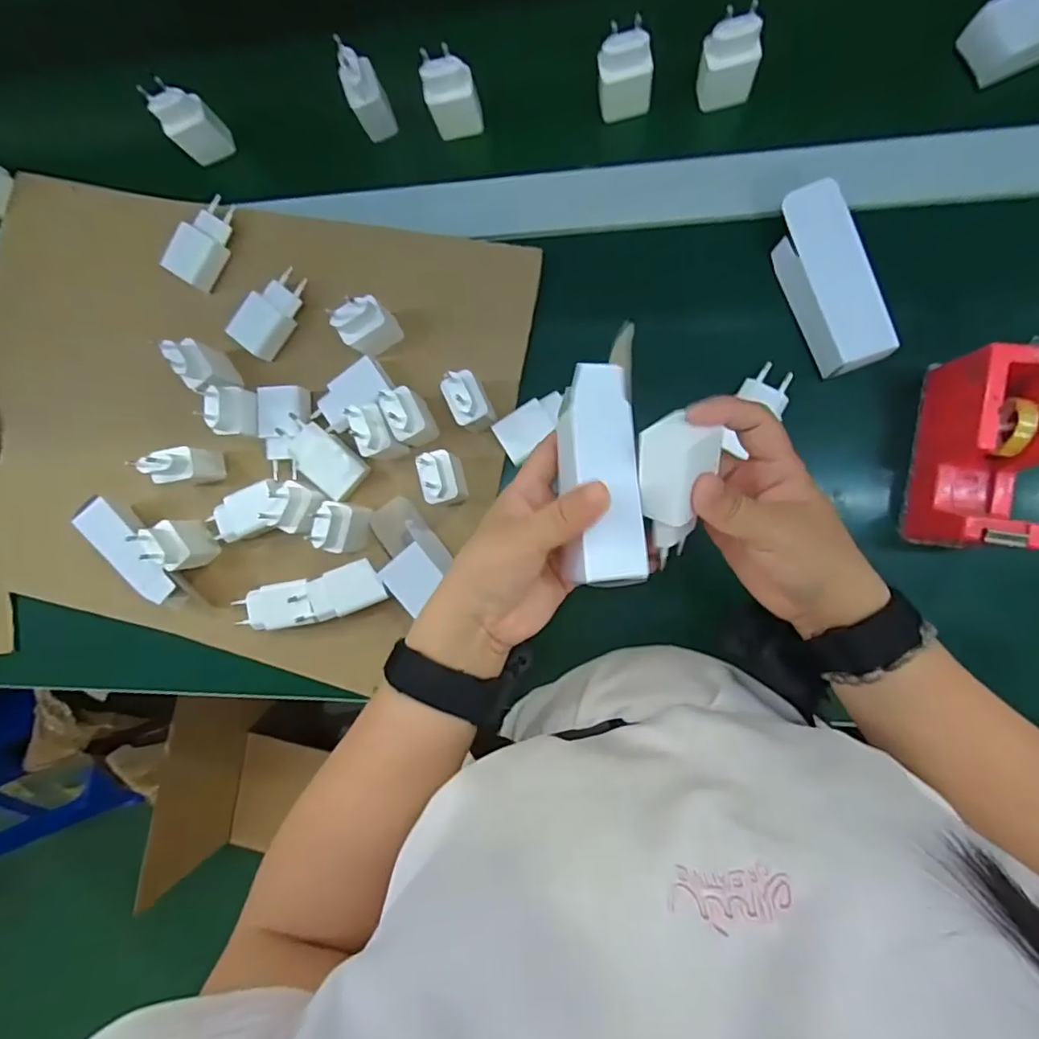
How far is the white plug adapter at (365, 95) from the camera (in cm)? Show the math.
Edge pixels: (335, 34), (386, 140)
Physical span ≈ 10.1 cm
Span in the image = √((386 - 335)² + (140 - 34)²) = 118 px
Focal length ≈ 570 px
Depth = focal length · physical span / span in the image = 570 · 10.1 / 118 = 48.8 cm
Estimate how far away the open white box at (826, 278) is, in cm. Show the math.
Edge pixels: (793, 190), (859, 367)
Physical span ≈ 14.1 cm
Span in the image = √((859 - 793)² + (367 - 190)²) = 189 px
Depth = focal length · physical span / span in the image = 570 · 14.1 / 189 = 42.5 cm
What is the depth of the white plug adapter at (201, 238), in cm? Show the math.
Edge pixels: (220, 196), (177, 277)
Physical span ≈ 8.2 cm
Span in the image = √((220 - 177)² + (277 - 196)²) = 92 px
Depth = focal length · physical span / span in the image = 570 · 8.2 / 92 = 50.8 cm
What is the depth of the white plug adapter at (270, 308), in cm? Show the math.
Edge pixels: (306, 278), (253, 355)
Physical span ≈ 8.2 cm
Span in the image = √((306 - 253)² + (355 - 278)²) = 93 px
Depth = focal length · physical span / span in the image = 570 · 8.2 / 93 = 50.3 cm
